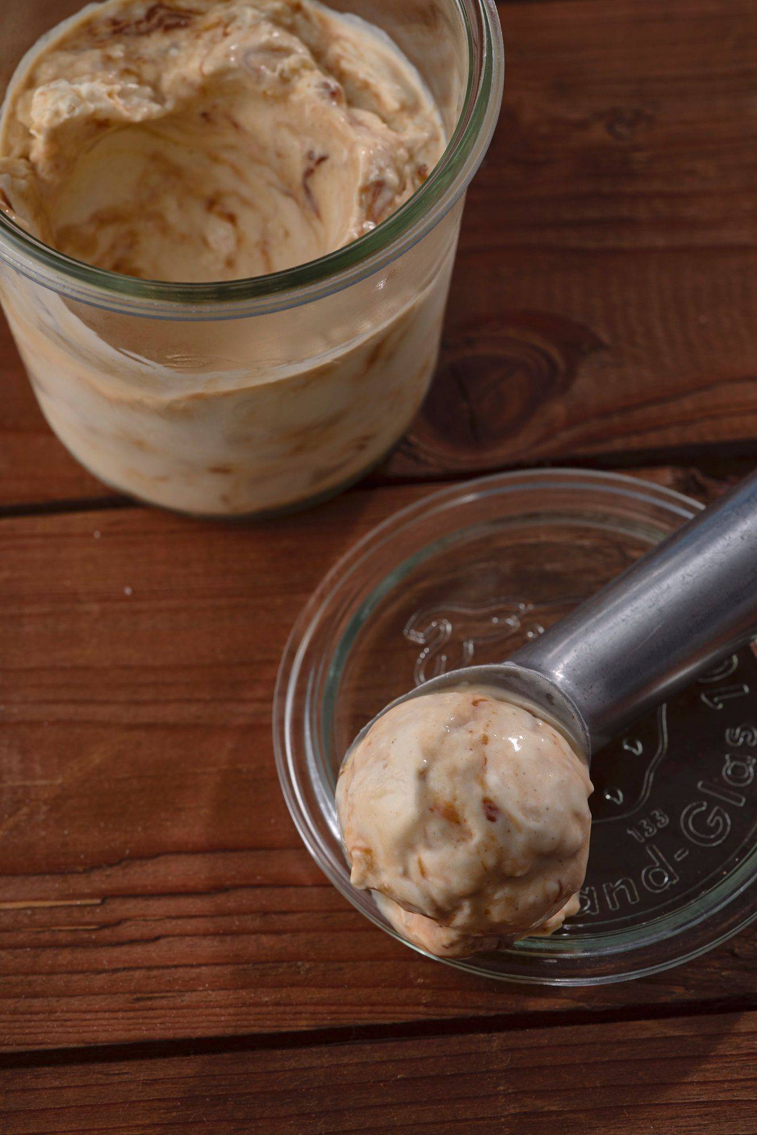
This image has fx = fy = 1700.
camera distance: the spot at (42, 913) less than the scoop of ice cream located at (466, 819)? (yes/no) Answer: No.
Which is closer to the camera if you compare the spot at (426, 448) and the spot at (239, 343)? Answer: The spot at (239, 343).
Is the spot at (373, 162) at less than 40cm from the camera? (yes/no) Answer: Yes.
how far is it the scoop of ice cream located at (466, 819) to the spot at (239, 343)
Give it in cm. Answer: About 10.3cm.
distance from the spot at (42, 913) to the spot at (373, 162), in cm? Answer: About 17.5cm.
